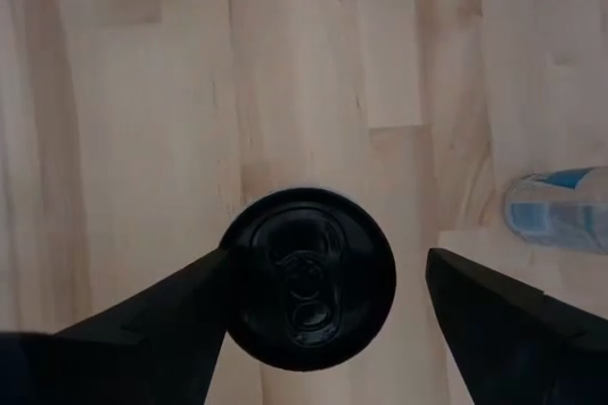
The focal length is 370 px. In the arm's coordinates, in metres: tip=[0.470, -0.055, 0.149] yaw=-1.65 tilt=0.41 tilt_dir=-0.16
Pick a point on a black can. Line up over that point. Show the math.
Black can: at (307, 294)
Where the gripper would land: (337, 267)
Offset right in the image ≈ -0.008 m
Offset up in the image ≈ -0.009 m
Image right, in the arm's axes = (cos(yaw), sin(yaw)) = (cos(-1.65), sin(-1.65)) = (-0.079, -0.997)
Image up, in the arm's axes = (-sin(yaw), cos(yaw)) = (0.997, -0.079)
Move = offset right × image right + offset up × image up = -0.008 × (-0.079, -0.997) + (-0.009) × (0.997, -0.079) = (-0.008, 0.009) m
Goal = tip + move = (0.470, -0.055) + (-0.008, 0.009) = (0.462, -0.046) m
Length of the move = √((-0.008)² + 0.009²) = 0.012 m
Already lined up (within 0.02 m)? 0.012 < 0.02, so yes
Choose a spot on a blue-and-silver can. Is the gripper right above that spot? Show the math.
Blue-and-silver can: at (589, 212)
Where the gripper would land: (337, 267)
Offset right in the image ≈ 0.146 m
Offset up in the image ≈ 0.019 m
Image right, in the arm's axes = (cos(yaw), sin(yaw)) = (cos(-1.65), sin(-1.65)) = (-0.079, -0.997)
Image up, in the arm's axes = (-sin(yaw), cos(yaw)) = (0.997, -0.079)
Move = offset right × image right + offset up × image up = 0.146 × (-0.079, -0.997) + 0.019 × (0.997, -0.079) = (0.007, -0.147) m
Goal = tip + move = (0.470, -0.055) + (0.007, -0.147) = (0.477, -0.202) m
Length of the move = √(0.007² + (-0.147)²) = 0.147 m
Lined up (within 0.02 m)? 0.147 ≥ 0.02, so no
